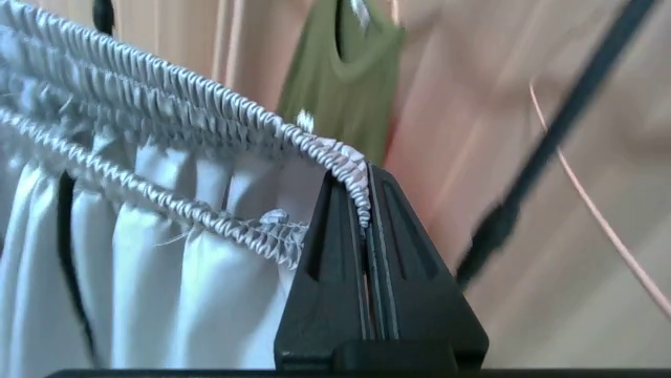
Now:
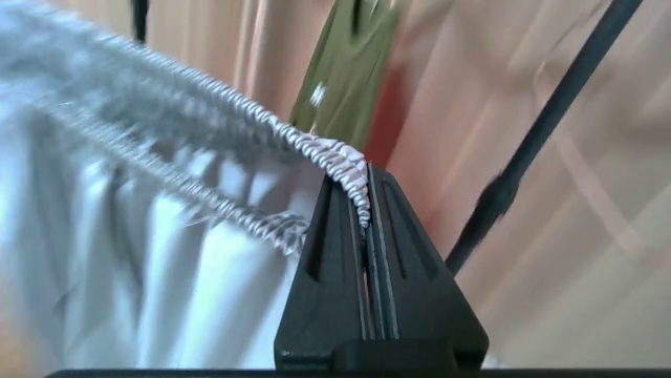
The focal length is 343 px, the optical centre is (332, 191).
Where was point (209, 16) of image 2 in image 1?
[180, 35]
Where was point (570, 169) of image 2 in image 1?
[569, 189]
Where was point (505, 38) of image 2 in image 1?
[494, 52]
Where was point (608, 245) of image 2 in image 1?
[613, 268]
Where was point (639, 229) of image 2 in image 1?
[645, 251]
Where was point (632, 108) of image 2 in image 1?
[632, 124]
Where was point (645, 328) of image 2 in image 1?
[657, 355]
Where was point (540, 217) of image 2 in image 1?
[539, 240]
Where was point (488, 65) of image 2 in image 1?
[477, 81]
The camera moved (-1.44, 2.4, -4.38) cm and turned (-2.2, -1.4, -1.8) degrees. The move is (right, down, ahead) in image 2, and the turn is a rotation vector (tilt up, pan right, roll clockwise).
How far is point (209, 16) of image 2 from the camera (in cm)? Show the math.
Match in image 1: (180, 35)
Lens distortion: small
Without the rotation = (180, 35) rotated by (2.2, 1.4, 1.8) degrees = (192, 16)
Disparity in x = 192 - 209 = -17 px
Pixels from centre = 192 - 332 = -140 px
Depth = (focal length * move right - pixels from centre * move ahead) / disparity = (343 * (-1.44) - (-140) * (-4.38)) / (-17) = (-493.92 - 613.2) / (-17) = -1107.12 / (-17) = 65.1 cm
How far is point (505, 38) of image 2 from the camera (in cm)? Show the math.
Match in image 1: (494, 52)
Lens distortion: small
Without the rotation = (494, 52) rotated by (2.2, 1.4, 1.8) degrees = (512, 40)
Disparity in x = 512 - 505 = 7 px, too small to triangulate
Estimated depth ~ 49.6 cm
